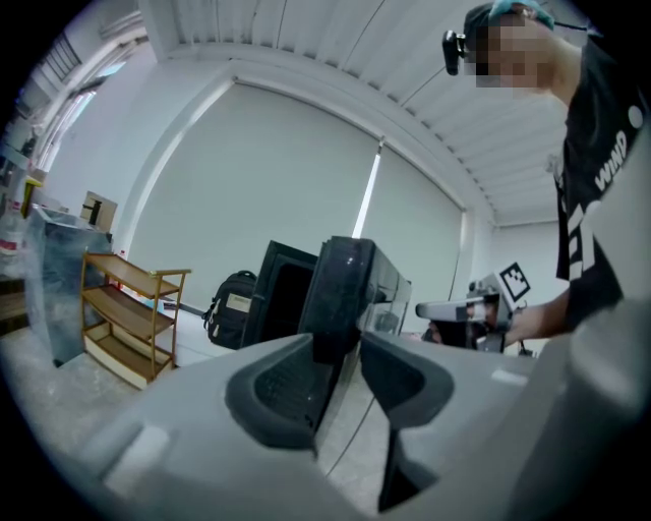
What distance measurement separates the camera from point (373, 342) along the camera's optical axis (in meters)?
0.082

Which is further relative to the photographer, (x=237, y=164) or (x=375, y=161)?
(x=375, y=161)

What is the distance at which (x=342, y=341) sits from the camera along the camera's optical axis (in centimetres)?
8.8

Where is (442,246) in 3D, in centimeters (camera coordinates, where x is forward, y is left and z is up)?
(188.1, -156.7, 15.5)

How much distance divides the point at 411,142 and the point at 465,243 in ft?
5.613

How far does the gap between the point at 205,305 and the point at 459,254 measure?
321.4 centimetres

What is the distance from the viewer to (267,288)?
28.0 cm

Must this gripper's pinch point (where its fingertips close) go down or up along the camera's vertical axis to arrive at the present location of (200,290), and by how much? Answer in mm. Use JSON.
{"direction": "down", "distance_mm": 203}

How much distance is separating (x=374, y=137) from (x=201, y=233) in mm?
2052

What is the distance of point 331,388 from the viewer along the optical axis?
0.086 meters

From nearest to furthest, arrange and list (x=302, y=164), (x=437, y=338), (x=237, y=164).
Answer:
1. (x=437, y=338)
2. (x=237, y=164)
3. (x=302, y=164)

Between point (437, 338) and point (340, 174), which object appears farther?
point (340, 174)

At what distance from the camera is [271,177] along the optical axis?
1.169 meters

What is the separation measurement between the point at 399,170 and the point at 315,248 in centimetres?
142.0

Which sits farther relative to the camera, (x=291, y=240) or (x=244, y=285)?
(x=291, y=240)

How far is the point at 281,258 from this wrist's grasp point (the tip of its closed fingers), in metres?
0.211

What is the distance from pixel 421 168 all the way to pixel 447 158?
1.436 feet

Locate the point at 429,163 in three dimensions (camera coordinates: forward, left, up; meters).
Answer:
(1.674, -1.329, 1.279)

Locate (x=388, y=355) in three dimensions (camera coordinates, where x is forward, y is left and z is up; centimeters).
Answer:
(6.8, -2.9, -5.0)

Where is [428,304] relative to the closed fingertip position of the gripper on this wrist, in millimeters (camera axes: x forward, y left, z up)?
(107, -148, -22)

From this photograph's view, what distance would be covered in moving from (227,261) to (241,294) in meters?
0.397

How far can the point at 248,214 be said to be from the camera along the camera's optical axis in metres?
1.110

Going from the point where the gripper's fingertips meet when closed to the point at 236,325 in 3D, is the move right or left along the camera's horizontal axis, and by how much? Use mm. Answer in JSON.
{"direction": "left", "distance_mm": 566}

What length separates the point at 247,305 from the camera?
0.836 metres

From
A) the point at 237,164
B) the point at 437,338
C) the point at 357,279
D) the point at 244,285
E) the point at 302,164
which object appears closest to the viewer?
the point at 357,279

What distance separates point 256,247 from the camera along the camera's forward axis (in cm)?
113.5

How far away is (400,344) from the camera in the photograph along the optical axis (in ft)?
0.230
